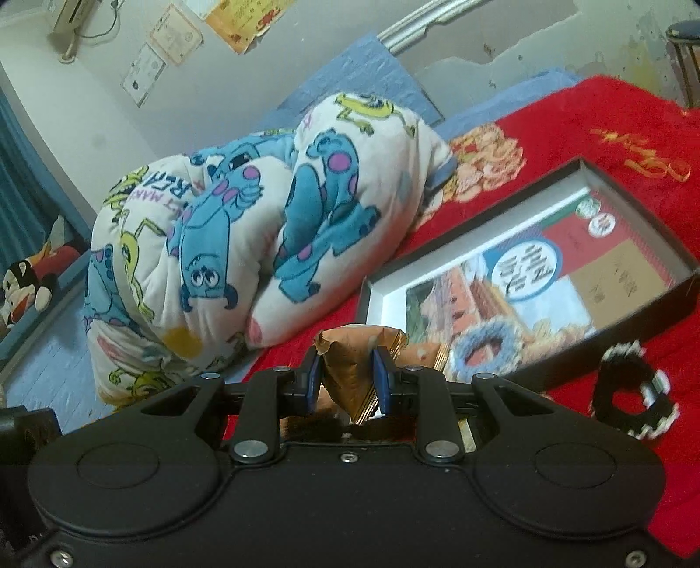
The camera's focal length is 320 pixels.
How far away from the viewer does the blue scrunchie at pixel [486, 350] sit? 24 centimetres
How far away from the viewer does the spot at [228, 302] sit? 51 centimetres
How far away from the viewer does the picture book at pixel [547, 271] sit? 26 centimetres
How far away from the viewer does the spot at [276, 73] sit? 101 centimetres
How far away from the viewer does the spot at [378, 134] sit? 46 centimetres
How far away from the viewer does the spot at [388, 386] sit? 9 centimetres
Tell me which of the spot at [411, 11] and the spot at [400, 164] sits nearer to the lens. The spot at [400, 164]
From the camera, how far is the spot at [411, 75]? 93 centimetres
